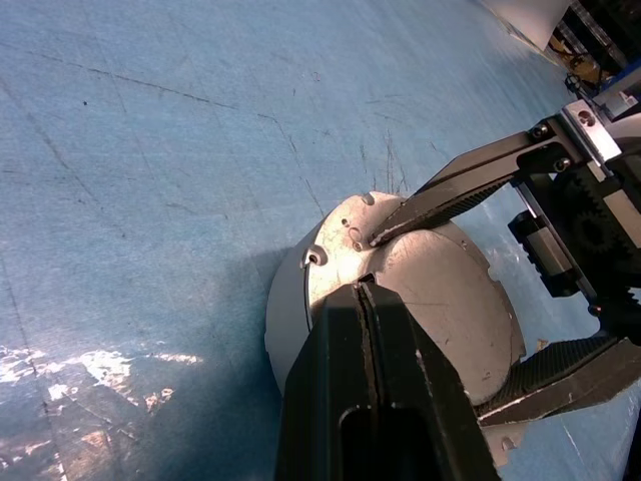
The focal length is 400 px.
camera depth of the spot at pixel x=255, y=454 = 11.3 centimetres
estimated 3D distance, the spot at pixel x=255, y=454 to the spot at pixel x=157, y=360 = 3.9 centimetres
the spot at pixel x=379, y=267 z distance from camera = 11.5 centimetres
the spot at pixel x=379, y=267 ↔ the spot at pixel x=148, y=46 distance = 13.2 centimetres
